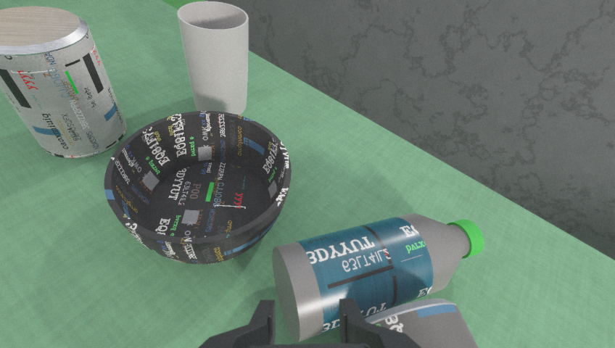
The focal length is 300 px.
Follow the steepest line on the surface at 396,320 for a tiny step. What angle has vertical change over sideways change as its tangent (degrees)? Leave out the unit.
26

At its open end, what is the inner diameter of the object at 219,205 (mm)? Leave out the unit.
125

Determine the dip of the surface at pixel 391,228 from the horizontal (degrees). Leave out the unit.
24

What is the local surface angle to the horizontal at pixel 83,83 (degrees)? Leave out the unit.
90

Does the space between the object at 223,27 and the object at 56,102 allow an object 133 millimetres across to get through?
No

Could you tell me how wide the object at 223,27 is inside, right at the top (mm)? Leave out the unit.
63

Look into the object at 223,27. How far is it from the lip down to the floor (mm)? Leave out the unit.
102

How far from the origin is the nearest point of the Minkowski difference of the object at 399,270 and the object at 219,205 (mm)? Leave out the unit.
14

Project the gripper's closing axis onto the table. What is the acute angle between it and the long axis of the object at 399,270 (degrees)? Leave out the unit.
19

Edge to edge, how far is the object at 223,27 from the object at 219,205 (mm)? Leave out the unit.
55

